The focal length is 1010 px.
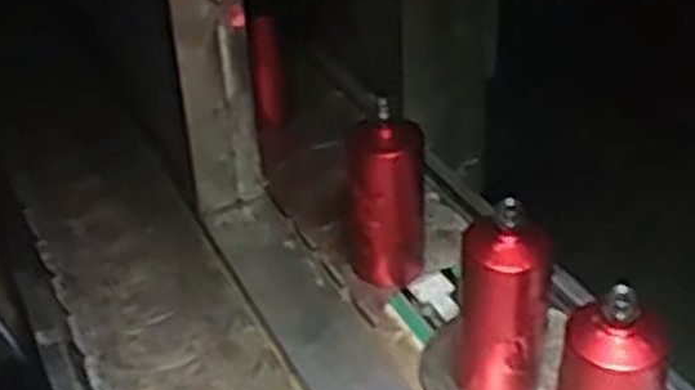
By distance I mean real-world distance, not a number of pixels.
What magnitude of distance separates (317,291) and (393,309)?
0.089m

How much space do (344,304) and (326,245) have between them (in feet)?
0.398

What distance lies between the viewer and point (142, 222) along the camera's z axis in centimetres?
128.8

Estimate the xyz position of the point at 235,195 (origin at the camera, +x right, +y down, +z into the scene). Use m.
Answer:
(-0.142, 0.000, 1.288)

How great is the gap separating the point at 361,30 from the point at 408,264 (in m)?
0.434

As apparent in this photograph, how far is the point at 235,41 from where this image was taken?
117.9cm

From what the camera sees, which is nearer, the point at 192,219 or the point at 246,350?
the point at 246,350

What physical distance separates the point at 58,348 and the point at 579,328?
0.561m

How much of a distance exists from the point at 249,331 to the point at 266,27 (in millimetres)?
456

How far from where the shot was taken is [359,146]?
1.101m

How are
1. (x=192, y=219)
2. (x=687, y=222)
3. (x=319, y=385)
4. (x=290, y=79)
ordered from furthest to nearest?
(x=687, y=222) > (x=290, y=79) > (x=192, y=219) > (x=319, y=385)

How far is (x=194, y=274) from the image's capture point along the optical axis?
1.200 metres

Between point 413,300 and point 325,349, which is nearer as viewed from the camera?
point 325,349

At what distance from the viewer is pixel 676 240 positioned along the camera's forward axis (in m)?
2.365

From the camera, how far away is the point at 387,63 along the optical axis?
1508 millimetres

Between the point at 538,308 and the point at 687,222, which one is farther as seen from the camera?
the point at 687,222

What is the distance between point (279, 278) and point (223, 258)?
0.285 feet

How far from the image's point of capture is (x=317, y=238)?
1246 mm

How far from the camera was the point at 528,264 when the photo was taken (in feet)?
2.985

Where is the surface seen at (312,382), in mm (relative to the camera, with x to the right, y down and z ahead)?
(-35, 191, 1039)

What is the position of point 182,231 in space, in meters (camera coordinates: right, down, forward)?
(-0.206, 0.045, 1.270)

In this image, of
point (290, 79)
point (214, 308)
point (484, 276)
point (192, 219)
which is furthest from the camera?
point (290, 79)

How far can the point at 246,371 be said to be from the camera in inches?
42.06
